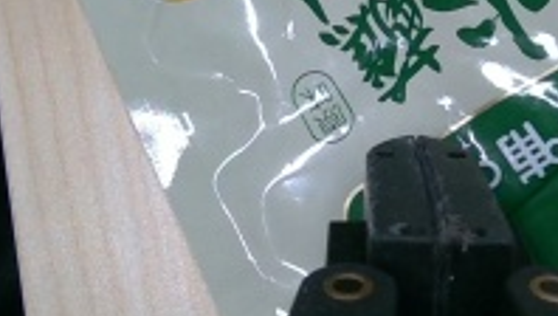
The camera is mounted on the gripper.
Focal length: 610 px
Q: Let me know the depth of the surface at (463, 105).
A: 108mm
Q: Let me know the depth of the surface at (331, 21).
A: 122mm
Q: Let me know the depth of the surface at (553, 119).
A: 102mm
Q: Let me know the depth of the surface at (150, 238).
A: 121mm
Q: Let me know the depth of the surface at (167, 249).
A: 120mm
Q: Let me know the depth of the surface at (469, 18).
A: 114mm
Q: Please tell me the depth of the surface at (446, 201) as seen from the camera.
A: 77mm
